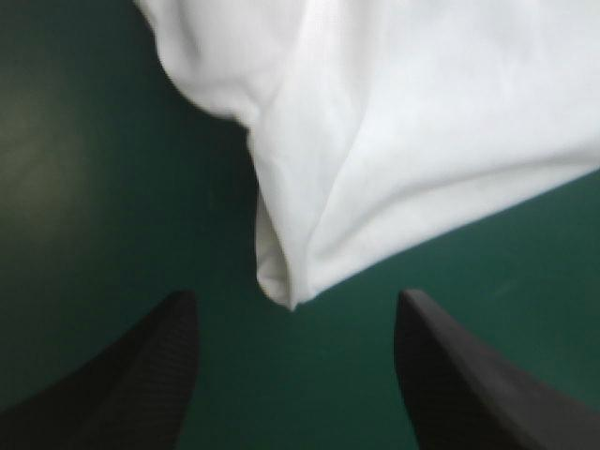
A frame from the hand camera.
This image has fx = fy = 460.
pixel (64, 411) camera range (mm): 68
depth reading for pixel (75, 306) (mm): 187
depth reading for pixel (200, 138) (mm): 173
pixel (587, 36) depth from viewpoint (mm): 180
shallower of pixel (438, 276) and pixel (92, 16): pixel (92, 16)
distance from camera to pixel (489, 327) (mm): 216
